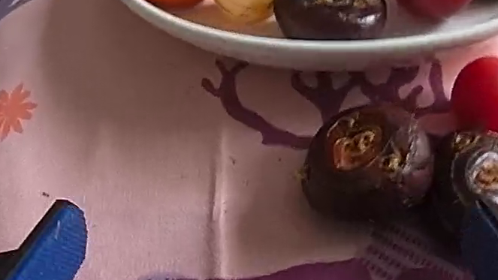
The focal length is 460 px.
Measure the width of the dark wrinkled fruit at (368, 167) from the image. Give it in m. Round it.
0.04 metres
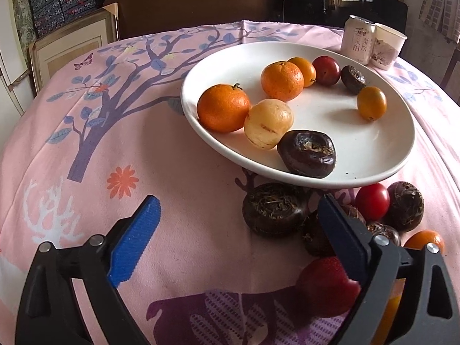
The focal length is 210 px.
Measure the width of the pale yellow fruit at (268, 120) from the image. Give it in m. Round it.
0.03 metres
